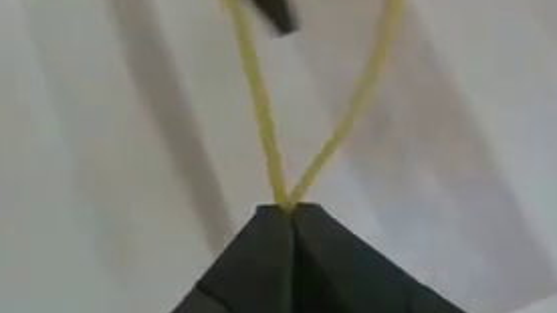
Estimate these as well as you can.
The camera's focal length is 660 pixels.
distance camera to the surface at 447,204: 0.22m
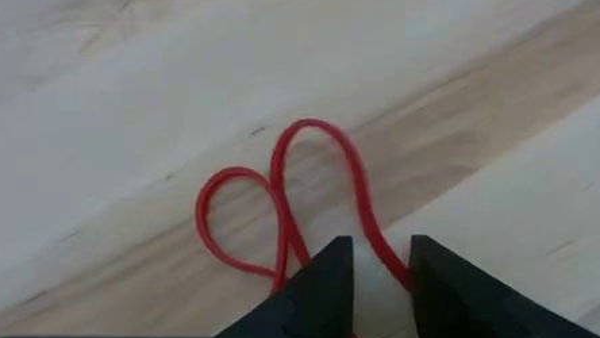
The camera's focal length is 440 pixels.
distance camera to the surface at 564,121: 0.12m
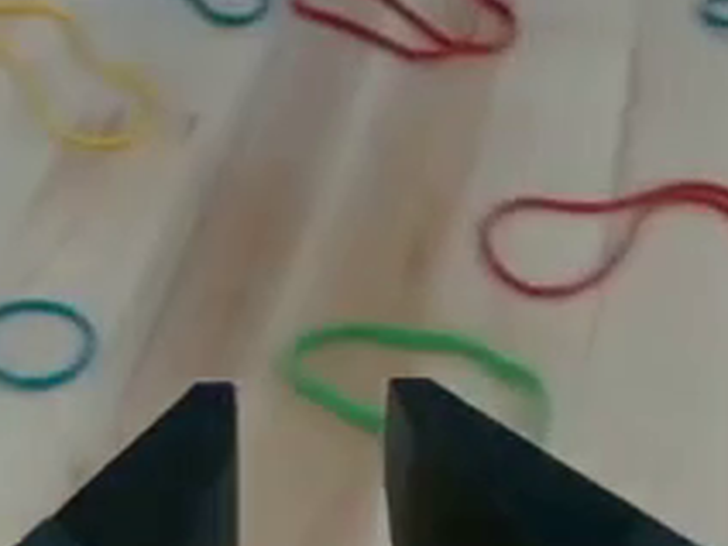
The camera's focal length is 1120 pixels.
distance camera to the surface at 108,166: 0.36m
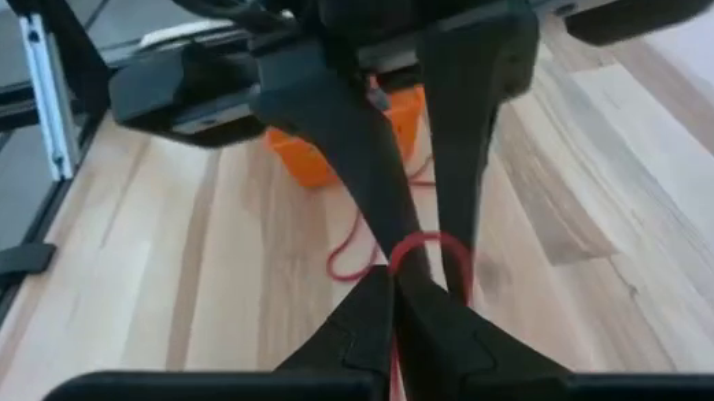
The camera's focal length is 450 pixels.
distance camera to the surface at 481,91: 0.12m
